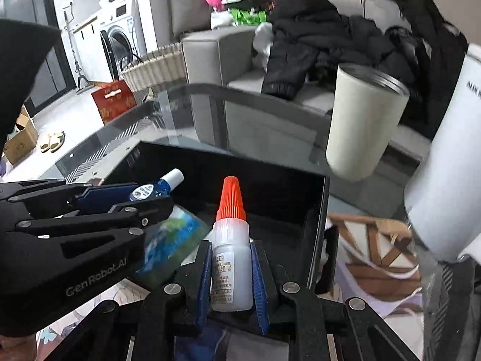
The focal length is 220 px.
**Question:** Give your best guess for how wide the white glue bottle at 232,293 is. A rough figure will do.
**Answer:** 20 millimetres

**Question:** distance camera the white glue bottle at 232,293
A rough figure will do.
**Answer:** 102 millimetres

